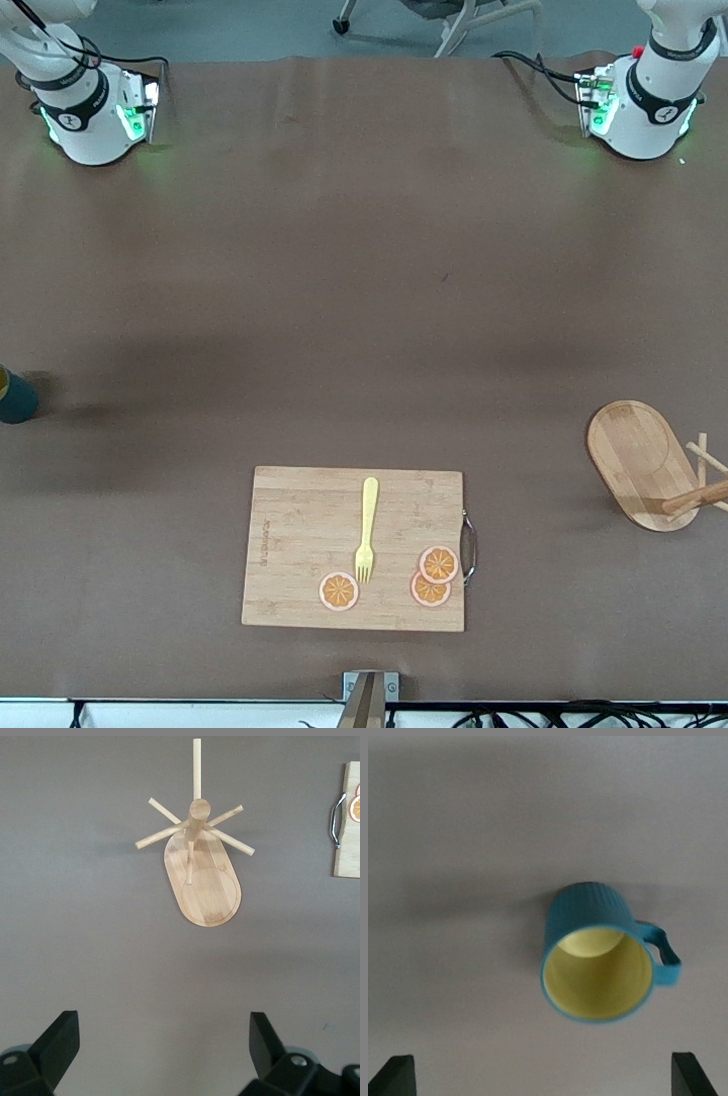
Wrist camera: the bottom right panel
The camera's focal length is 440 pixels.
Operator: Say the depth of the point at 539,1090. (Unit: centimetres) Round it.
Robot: Its depth is about 48 cm.
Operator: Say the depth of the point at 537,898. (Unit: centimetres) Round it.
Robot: Its depth is about 39 cm.
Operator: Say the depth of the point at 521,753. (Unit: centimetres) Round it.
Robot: Its depth is about 34 cm.
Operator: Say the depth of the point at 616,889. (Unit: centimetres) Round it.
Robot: Its depth is about 38 cm.
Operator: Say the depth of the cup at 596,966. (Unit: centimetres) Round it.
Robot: Its depth is about 39 cm.
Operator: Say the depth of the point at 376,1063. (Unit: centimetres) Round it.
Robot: Its depth is about 47 cm.
